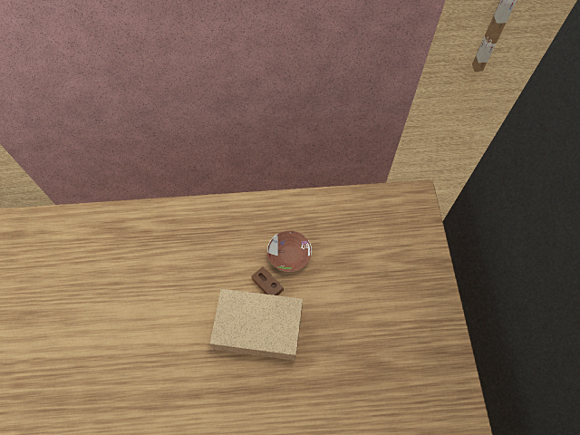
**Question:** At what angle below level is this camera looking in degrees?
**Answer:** 64

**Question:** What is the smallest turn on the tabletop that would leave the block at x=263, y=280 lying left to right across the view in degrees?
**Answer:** 48

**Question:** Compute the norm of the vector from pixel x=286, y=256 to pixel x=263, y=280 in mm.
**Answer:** 78

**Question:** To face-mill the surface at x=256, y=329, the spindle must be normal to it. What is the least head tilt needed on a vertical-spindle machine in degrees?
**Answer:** 0

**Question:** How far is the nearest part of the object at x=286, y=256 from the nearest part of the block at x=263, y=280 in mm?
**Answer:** 17

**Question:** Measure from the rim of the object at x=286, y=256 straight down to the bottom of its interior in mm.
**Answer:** 22

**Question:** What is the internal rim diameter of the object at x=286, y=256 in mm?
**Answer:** 96

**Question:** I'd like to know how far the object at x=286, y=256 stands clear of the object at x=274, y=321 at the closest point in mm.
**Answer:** 65

